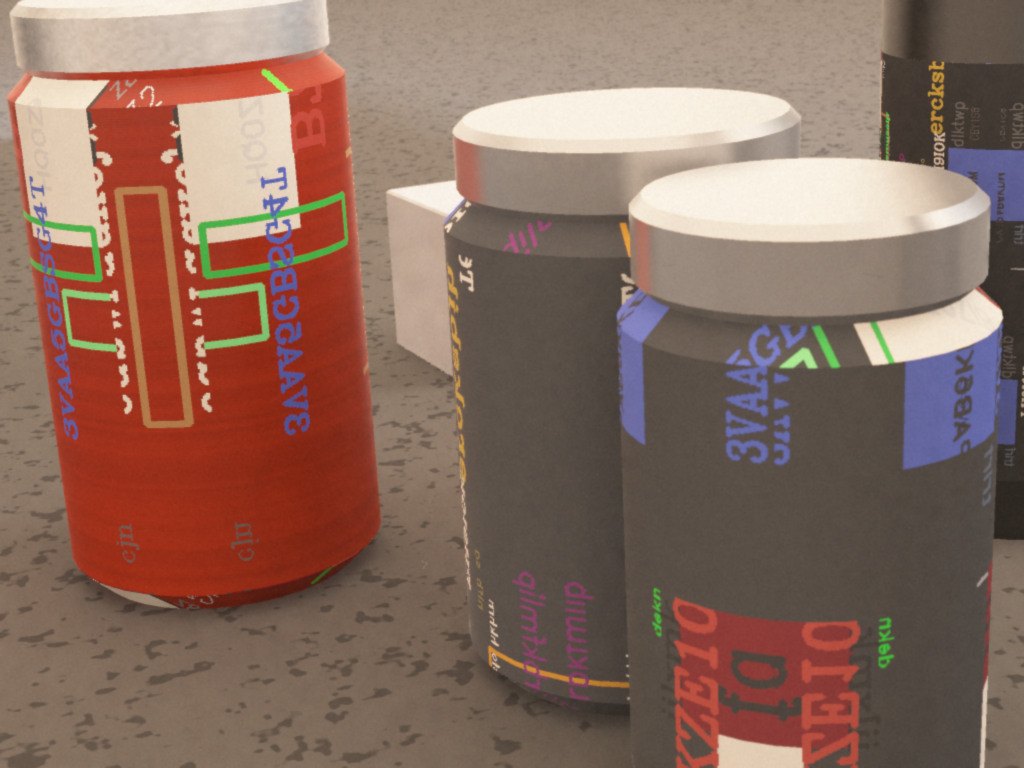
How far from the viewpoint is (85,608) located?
1.266ft

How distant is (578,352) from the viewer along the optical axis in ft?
0.976

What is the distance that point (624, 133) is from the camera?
11.58 inches

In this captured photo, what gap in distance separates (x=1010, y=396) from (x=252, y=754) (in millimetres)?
192

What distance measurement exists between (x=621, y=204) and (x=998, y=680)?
0.416ft

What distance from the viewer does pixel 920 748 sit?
0.259 m

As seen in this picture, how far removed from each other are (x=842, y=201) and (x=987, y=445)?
0.044 m

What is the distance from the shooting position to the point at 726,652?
0.256 m

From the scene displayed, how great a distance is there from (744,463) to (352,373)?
0.157 metres

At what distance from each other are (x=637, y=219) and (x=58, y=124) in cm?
15.1

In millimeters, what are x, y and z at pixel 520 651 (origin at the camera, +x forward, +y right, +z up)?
(325, 2, -53)

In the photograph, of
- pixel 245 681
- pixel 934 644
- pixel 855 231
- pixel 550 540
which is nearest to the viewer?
pixel 855 231

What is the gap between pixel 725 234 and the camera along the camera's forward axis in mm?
239

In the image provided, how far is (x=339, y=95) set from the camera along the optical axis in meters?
0.371

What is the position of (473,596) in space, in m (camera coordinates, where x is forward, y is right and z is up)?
(0.338, -0.008, -0.043)

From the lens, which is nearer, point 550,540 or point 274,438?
point 550,540

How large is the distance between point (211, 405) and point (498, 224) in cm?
9.2

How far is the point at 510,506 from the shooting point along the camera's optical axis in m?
0.316

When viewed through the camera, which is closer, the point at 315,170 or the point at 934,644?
the point at 934,644

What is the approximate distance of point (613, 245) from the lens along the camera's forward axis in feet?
0.957

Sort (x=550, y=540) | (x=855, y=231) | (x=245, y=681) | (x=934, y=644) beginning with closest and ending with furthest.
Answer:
(x=855, y=231) < (x=934, y=644) < (x=550, y=540) < (x=245, y=681)

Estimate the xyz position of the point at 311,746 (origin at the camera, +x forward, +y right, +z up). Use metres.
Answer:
(0.320, -0.039, -0.070)
